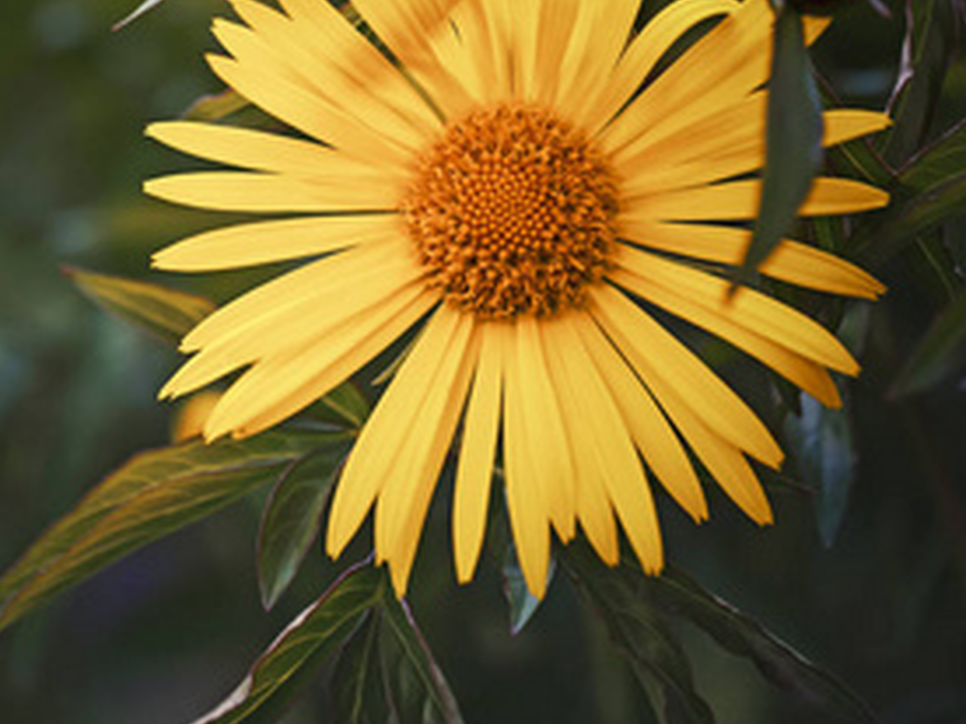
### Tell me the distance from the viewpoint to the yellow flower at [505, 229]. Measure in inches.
Around 8.4 inches.

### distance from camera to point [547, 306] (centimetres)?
Around 20.8 centimetres.

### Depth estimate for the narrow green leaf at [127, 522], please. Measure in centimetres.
Around 21.2 centimetres.

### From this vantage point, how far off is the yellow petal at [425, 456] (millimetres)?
Around 200 millimetres.

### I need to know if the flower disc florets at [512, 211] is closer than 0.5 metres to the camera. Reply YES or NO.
YES.

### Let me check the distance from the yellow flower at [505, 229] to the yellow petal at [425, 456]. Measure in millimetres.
Around 29 millimetres.

